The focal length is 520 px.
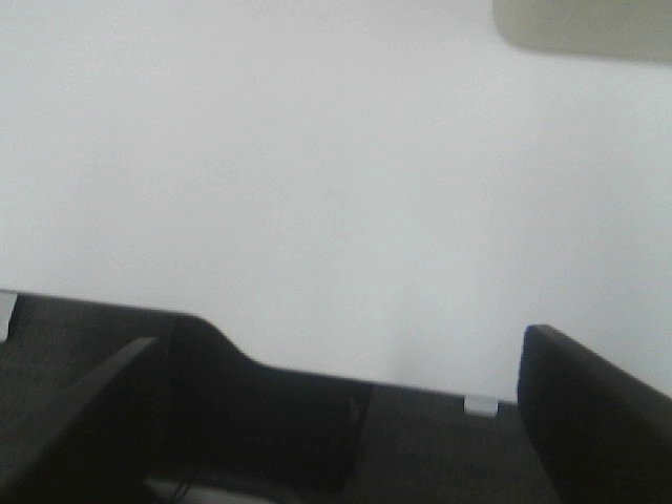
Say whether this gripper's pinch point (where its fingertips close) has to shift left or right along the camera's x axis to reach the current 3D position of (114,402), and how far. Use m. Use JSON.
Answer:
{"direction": "left", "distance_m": 0.040}

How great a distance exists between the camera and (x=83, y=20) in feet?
1.33

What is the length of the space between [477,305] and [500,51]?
182 millimetres

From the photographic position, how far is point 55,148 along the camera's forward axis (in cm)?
38.1

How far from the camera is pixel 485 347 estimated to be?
0.33m

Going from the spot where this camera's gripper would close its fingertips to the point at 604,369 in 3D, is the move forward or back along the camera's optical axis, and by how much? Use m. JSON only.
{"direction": "back", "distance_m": 0.024}

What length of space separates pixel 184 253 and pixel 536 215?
0.23 m

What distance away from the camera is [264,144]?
372mm

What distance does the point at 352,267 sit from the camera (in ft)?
1.13

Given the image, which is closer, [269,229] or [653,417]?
[653,417]

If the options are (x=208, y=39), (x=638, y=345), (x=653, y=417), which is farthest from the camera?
(x=208, y=39)

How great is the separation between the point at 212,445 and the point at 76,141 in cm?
23.3

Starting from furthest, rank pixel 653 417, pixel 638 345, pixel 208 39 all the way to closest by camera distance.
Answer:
1. pixel 208 39
2. pixel 638 345
3. pixel 653 417

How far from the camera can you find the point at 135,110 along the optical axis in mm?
385

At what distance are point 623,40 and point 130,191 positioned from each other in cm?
35.1

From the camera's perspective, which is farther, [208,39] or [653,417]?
[208,39]

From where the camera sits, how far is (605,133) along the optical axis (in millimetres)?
356

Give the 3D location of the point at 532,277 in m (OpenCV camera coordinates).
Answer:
(0.125, 0.028, 0.335)

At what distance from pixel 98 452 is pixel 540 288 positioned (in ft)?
0.97

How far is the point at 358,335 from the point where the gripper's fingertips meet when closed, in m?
0.22

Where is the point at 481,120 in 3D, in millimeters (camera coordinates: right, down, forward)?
(100, -79, 365)

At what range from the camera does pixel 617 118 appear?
0.36m

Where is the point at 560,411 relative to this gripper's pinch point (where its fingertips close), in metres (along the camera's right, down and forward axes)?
(0.043, 0.003, -0.018)

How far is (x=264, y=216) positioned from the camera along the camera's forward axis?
35.8 centimetres

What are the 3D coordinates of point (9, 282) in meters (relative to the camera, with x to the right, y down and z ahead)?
(-0.222, 0.033, 0.361)

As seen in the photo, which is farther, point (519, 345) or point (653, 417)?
point (519, 345)

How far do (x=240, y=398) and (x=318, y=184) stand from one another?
0.15 meters
